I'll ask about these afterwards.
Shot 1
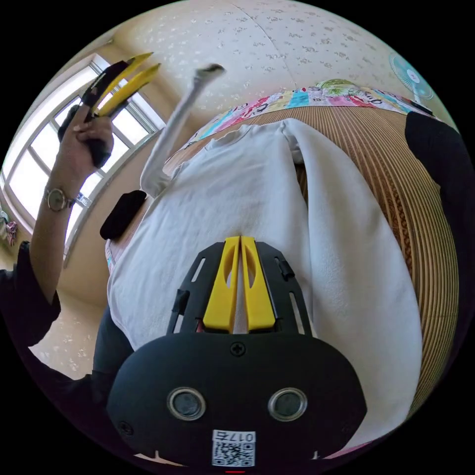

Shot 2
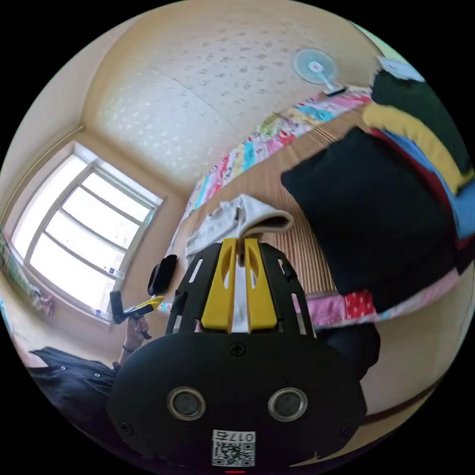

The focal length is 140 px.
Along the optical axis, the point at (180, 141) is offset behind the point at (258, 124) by 23.1 cm.
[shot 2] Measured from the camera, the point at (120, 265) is 131.3 cm away.
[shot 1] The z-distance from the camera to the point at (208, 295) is 7.1 cm.
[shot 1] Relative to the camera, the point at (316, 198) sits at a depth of 12.2 cm.
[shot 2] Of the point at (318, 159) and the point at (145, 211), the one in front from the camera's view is the point at (318, 159).
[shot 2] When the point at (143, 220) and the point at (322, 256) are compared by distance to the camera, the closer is the point at (322, 256).
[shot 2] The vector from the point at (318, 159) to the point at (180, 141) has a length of 170.0 cm.
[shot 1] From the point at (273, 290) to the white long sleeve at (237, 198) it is 15.7 cm.
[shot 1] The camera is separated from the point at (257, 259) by 9.6 cm.
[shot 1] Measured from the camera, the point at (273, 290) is 7.3 cm away.
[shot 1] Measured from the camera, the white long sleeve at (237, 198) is 19.9 cm away.
